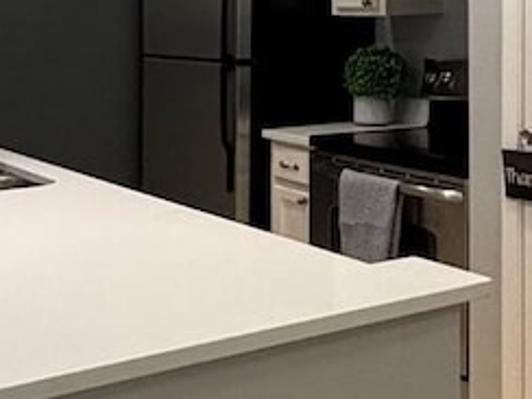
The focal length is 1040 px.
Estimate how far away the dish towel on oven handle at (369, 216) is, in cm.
332.2
